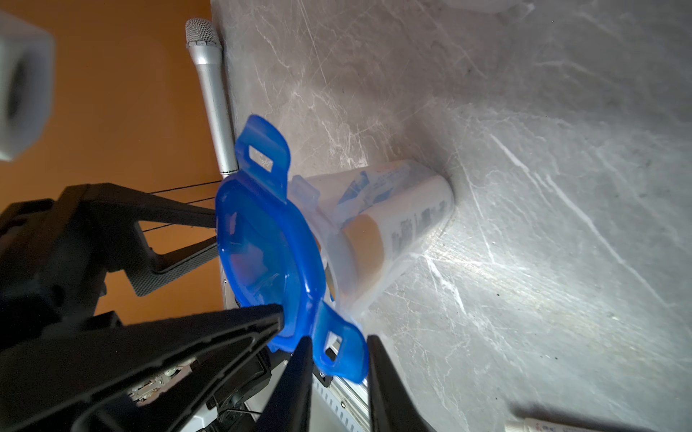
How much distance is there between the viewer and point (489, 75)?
0.158 m

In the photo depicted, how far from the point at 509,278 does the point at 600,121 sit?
10.3 cm

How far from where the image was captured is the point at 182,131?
1.595ft

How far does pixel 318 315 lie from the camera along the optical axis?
0.325 feet

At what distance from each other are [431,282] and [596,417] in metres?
0.124

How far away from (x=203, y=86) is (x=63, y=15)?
0.690 feet

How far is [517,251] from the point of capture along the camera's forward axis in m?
0.169

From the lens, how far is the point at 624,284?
0.450 ft

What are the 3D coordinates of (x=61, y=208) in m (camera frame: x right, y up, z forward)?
(-0.126, 0.000, 0.110)

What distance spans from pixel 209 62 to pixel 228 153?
0.414 ft

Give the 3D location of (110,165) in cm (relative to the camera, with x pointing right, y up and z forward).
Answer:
(-40.4, 7.3, 42.9)

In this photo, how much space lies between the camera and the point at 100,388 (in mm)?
65

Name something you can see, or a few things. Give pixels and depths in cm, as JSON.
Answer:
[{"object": "bottle", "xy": [412, 213], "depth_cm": 14.5}]

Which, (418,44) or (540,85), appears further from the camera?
(418,44)

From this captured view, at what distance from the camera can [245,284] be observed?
12.6 cm

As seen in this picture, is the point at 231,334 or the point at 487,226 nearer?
the point at 231,334

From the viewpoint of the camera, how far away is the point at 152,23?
41.1cm

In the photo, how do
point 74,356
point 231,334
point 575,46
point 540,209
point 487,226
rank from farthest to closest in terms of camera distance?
point 487,226
point 540,209
point 575,46
point 231,334
point 74,356
